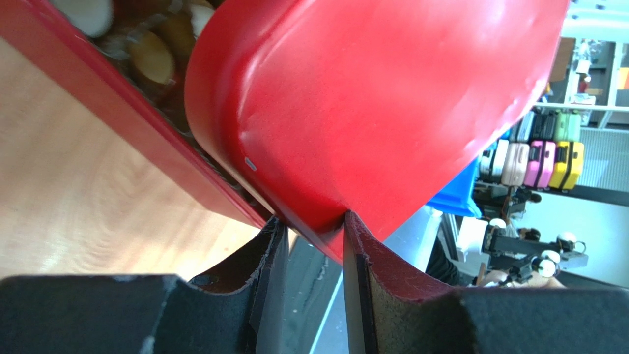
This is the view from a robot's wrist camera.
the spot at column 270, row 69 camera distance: 3.6 in
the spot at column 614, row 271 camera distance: 135.2 in
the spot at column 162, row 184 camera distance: 7.7 in
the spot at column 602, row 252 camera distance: 137.9 in
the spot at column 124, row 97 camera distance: 4.9 in
